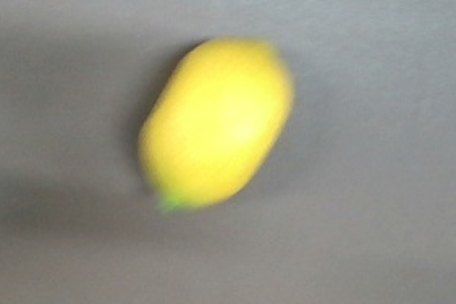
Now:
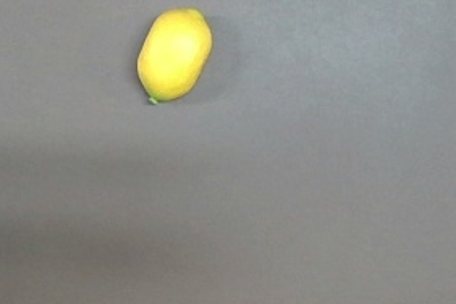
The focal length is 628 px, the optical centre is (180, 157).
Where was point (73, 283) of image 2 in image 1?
out of view
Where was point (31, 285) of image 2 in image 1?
out of view
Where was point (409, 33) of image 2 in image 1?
out of view
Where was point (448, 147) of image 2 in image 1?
out of view
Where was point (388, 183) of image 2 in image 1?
out of view
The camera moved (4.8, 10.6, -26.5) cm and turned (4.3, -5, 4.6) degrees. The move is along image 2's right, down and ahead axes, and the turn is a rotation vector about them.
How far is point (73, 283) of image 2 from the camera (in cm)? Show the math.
In image 1: out of view, so can't triangulate
Depth ≈ 63.9 cm
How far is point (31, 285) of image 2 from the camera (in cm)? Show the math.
In image 1: out of view, so can't triangulate
Depth ≈ 64.2 cm
